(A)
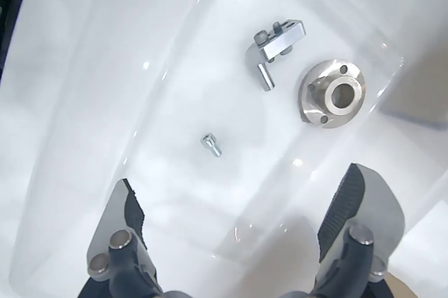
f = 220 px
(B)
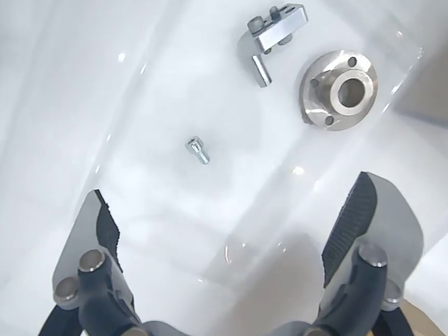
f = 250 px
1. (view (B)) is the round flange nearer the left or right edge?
right
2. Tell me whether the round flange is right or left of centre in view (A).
right
